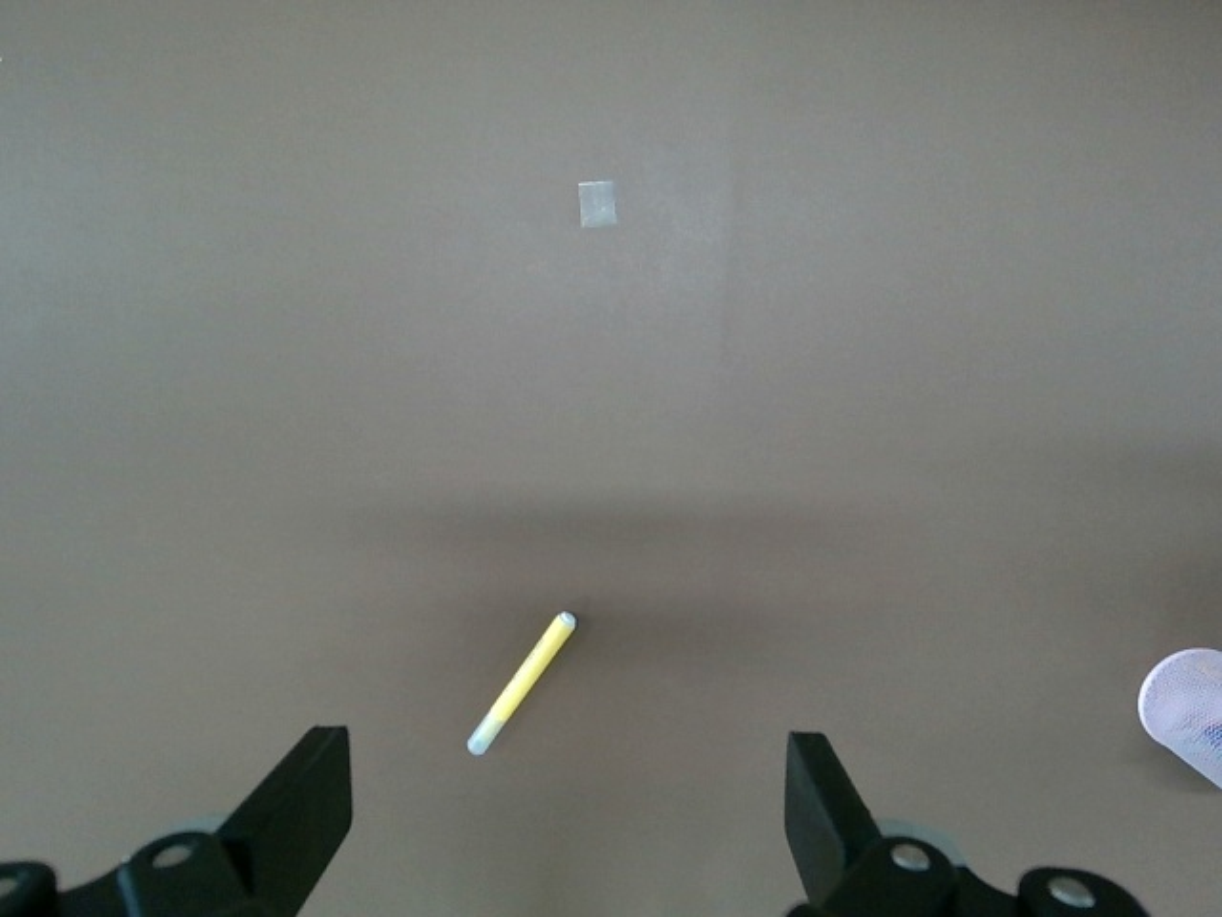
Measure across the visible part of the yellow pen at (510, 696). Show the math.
Physical span ≈ 13.6 cm
Edges: (470, 752), (572, 613)
Apparent span = sqrt((572 - 470)^2 + (752 - 613)^2) = 172 px
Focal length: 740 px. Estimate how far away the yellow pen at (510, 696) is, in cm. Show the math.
Distance from the camera = focal length * physical span / apparent span = 740 * 13.6 / 172 = 58.5 cm
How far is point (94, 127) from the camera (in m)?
0.51
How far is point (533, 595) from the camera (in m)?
0.55
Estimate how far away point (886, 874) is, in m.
0.10
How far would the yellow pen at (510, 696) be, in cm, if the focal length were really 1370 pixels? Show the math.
Distance from the camera = focal length * physical span / apparent span = 1370 * 13.6 / 172 = 108.3 cm
